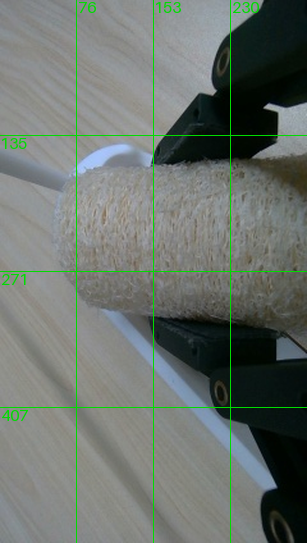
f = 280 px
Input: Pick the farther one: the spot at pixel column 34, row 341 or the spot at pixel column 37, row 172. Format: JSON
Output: {"estimate": "spot at pixel column 34, row 341"}
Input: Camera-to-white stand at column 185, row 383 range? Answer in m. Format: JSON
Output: {"estimate_m": 0.107}
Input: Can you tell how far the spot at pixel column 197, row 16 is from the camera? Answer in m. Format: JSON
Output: {"estimate_m": 0.119}
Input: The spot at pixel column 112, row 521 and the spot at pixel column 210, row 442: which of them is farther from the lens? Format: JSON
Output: {"estimate": "spot at pixel column 112, row 521"}
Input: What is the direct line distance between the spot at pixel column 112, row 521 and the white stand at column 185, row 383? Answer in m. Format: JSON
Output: {"estimate_m": 0.096}
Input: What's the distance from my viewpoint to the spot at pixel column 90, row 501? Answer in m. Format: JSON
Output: {"estimate_m": 0.145}
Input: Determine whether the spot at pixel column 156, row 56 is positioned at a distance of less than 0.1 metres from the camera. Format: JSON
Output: {"estimate": false}
